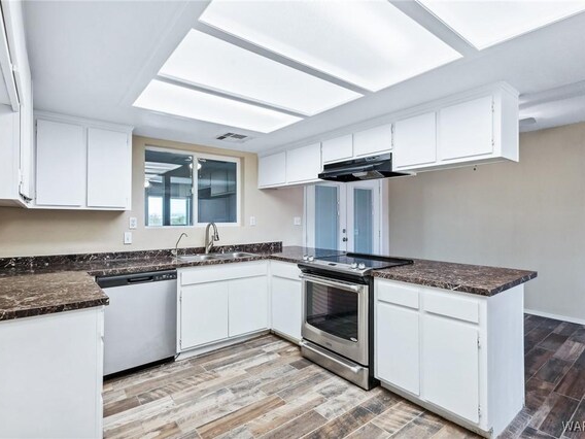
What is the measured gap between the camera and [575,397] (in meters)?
2.31

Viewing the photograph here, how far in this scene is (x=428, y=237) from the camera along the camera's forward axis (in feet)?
17.4

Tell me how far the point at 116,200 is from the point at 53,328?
1.65 m

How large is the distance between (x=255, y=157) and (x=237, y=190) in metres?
0.51

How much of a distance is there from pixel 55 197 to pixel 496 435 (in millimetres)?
3557

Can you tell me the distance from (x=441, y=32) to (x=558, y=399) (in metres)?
2.59

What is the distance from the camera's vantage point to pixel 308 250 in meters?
3.92

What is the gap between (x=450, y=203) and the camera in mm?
5006

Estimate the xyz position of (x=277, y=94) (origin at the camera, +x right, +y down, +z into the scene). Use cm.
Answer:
(-12, -99, 253)

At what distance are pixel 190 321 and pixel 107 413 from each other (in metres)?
0.95

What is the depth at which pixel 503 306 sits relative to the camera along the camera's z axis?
1.99 metres

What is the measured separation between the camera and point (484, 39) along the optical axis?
1.73m

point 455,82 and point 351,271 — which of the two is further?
point 351,271

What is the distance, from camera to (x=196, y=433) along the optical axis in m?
1.94

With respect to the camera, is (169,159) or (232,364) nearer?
(232,364)

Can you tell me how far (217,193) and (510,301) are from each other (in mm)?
3153

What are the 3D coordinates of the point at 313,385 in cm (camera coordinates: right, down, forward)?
(16, 130, 250)

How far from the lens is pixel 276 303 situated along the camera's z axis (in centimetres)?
347

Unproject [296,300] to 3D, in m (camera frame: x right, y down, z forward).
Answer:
(0.03, 0.81, 3.21)

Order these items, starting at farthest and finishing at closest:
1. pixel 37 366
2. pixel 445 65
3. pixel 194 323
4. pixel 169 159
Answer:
pixel 169 159 > pixel 194 323 > pixel 445 65 > pixel 37 366

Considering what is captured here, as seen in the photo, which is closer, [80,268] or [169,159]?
[80,268]

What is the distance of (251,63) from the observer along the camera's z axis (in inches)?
81.6

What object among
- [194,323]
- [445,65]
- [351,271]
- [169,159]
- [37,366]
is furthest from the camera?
[169,159]
